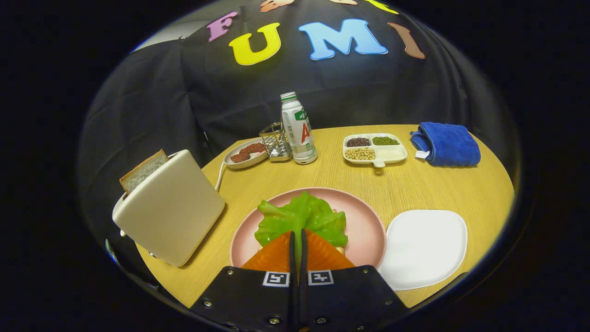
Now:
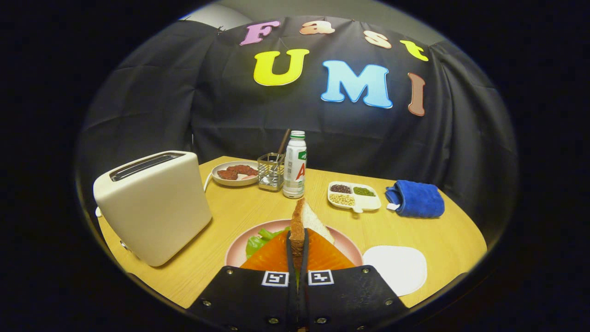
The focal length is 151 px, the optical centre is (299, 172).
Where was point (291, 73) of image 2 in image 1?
[271, 46]
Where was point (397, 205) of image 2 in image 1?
[427, 153]
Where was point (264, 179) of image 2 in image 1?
[274, 151]
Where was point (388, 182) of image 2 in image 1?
[411, 127]
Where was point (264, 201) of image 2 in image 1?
[277, 174]
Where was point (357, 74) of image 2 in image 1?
[338, 30]
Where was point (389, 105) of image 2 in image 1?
[384, 50]
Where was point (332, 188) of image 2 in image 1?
[347, 143]
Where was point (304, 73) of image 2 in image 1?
[284, 42]
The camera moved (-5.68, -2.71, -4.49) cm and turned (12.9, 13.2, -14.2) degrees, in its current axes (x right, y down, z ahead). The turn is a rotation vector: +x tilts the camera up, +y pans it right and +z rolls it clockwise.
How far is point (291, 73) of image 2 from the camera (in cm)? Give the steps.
Match in image 1: (271, 46)
Lens distortion: too large to triangulate
Estimated depth ≈ 65.3 cm
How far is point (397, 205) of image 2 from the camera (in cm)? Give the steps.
Match in image 1: (427, 153)
Lens distortion: too large to triangulate
Estimated depth ≈ 35.2 cm
